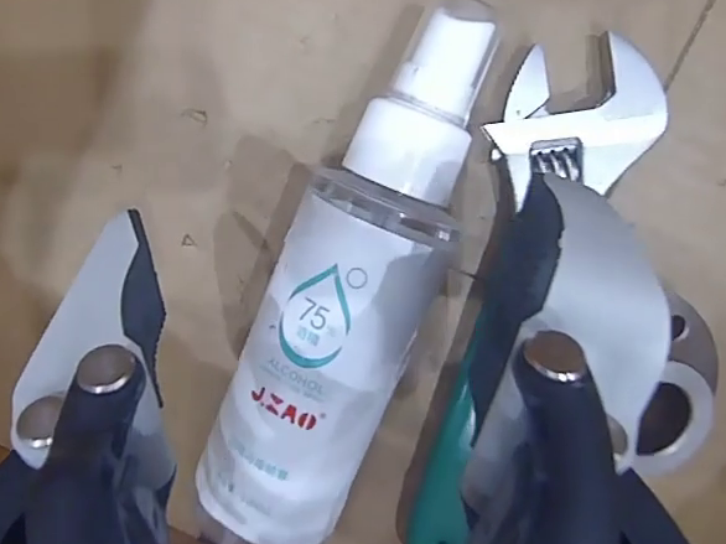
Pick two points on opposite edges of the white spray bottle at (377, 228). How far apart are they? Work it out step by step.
Actual size ≈ 14.0 cm
Opposite edges: (240, 536), (479, 3)
Size in the image = √((479 − 240)² + (536 − 3)²) = 584 px
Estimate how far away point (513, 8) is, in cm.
15.0
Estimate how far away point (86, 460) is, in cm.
7.5
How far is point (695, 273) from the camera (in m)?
0.157
